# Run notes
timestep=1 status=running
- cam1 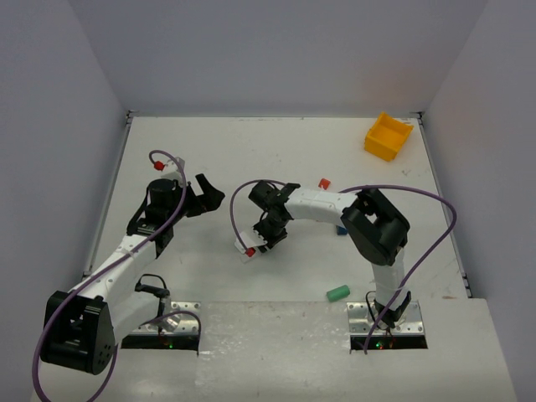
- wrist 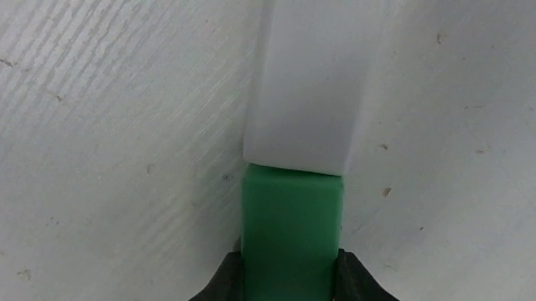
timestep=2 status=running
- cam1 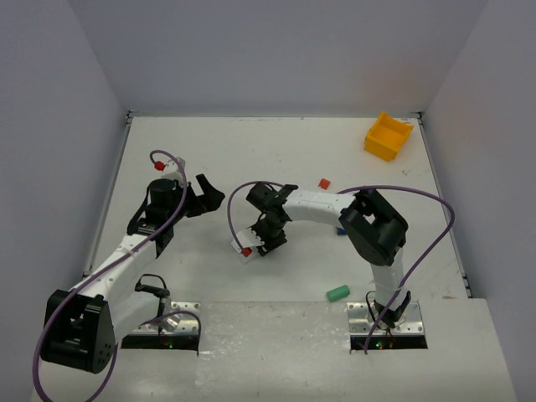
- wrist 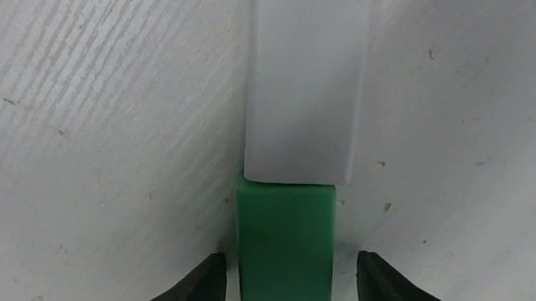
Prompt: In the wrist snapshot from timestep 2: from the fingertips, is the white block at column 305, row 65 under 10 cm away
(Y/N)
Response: Y

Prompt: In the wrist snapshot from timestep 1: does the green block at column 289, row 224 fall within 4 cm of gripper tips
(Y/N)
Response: Y

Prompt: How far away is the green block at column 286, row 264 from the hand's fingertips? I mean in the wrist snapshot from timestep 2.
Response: Around 1.1 cm, I'd say.

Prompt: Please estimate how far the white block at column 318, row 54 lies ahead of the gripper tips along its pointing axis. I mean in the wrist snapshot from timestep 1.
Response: 2.8 cm from the fingertips.

